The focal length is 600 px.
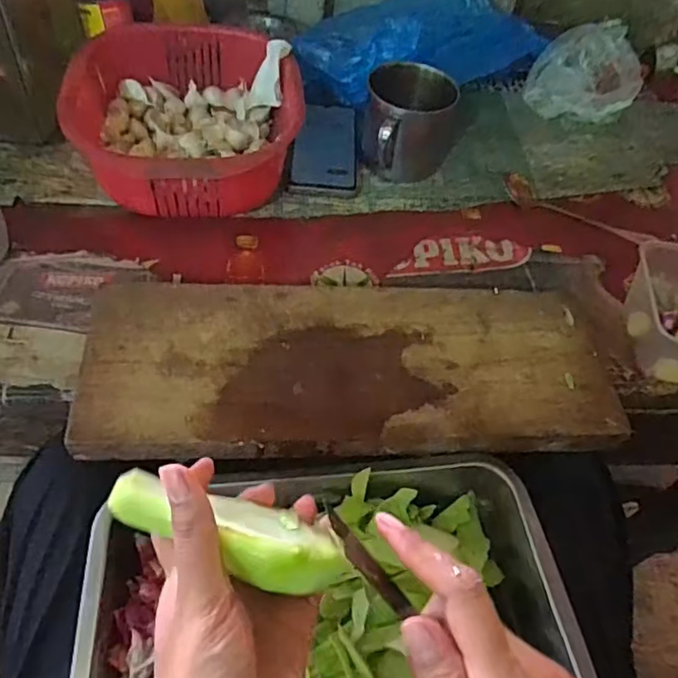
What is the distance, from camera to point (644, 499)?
0.969 m

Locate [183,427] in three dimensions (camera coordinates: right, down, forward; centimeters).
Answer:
(-11.2, 6.4, 43.2)

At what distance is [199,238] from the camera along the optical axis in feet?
1.923

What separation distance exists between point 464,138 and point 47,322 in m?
0.532

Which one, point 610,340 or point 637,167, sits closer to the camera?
point 610,340

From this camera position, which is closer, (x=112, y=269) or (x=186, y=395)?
(x=186, y=395)

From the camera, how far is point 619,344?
21.95 inches

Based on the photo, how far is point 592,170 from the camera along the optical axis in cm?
71.6

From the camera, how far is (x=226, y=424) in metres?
0.435

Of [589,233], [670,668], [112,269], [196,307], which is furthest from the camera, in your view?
[670,668]

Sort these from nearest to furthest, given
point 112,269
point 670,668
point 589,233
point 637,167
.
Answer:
point 112,269 → point 589,233 → point 637,167 → point 670,668

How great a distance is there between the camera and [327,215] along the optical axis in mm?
631

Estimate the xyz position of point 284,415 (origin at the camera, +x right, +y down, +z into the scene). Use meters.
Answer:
(-0.040, 0.056, 0.445)

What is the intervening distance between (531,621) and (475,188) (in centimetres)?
44.3

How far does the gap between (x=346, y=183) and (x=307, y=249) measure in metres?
0.105

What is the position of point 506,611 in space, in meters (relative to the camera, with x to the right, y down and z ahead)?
(0.119, 0.194, 0.427)

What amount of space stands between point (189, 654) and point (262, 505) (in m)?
0.100

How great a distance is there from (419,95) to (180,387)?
0.422 meters

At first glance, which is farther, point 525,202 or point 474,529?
point 525,202

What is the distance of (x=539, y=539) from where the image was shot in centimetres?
42.5

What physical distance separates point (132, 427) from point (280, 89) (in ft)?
1.313

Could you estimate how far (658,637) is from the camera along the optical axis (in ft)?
3.385

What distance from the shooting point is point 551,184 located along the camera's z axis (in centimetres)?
70.0
